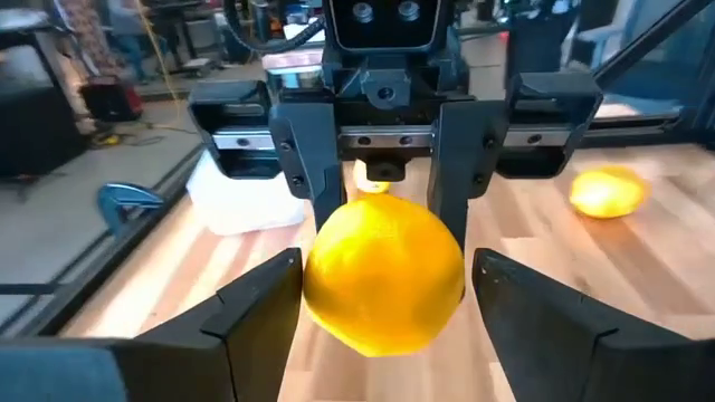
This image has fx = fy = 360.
Operator: Tell me which of the surface at (489, 303) and the surface at (77, 117) sits nearer to the lens.
Robot: Should be the surface at (489, 303).
Operator: Estimate the camera's range to the surface at (89, 59).
Robot: The surface at (89, 59) sits about 374 centimeters away.
Operator: Tell me how far into the scene the surface at (694, 204) sits, measured from the camera.
Robot: I'd say 39 centimeters.
